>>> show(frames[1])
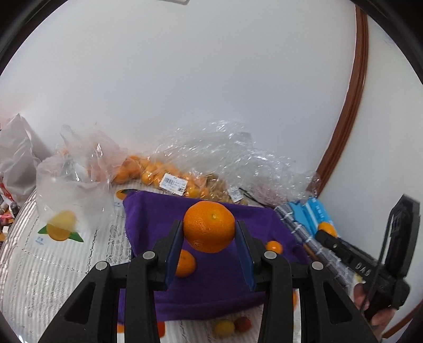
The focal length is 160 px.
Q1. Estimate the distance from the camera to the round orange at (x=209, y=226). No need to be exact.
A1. Its depth is about 11 centimetres.

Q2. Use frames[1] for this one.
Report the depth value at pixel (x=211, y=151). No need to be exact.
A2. 43 centimetres from the camera.

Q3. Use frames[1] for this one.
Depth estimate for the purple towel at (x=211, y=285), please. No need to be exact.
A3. The camera is 20 centimetres from the purple towel at (x=211, y=285).

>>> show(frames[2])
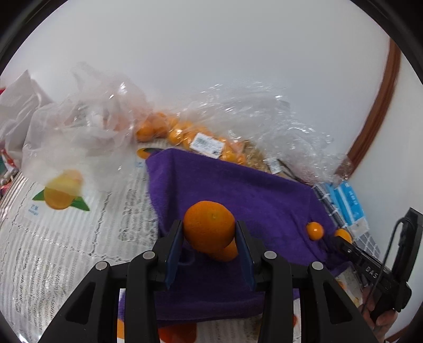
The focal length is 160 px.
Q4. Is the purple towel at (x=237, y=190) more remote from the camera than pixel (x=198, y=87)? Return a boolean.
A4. False

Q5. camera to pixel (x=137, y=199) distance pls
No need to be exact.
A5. Maybe 19 centimetres.

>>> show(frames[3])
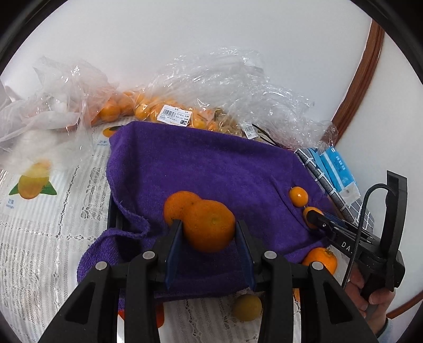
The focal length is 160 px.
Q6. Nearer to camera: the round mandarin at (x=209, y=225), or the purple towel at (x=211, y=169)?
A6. Should be the round mandarin.

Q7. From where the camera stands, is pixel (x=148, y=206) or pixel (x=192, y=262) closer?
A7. Going with pixel (x=192, y=262).

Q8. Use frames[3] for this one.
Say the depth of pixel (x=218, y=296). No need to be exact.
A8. It's roughly 12 centimetres from the lens.

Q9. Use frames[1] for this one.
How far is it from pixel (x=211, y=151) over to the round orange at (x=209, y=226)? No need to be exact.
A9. Best guess: 34 centimetres.

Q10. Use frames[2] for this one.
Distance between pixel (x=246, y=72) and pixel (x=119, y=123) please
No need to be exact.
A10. The distance is about 31 centimetres.

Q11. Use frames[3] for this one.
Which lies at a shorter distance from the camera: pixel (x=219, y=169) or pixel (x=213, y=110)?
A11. Pixel (x=219, y=169), it seems.

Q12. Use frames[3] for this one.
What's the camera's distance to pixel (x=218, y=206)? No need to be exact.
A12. I'd say 12 centimetres.

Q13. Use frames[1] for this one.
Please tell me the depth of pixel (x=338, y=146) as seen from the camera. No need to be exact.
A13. Pixel (x=338, y=146) sits about 55 centimetres away.

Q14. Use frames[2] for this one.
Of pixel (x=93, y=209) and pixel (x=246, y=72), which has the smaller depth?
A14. Looks like pixel (x=93, y=209).

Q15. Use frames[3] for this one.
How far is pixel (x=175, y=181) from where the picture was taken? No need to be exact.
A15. It's 19 centimetres away.

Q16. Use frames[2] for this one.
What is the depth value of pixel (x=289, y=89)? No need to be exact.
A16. I'd say 34 centimetres.

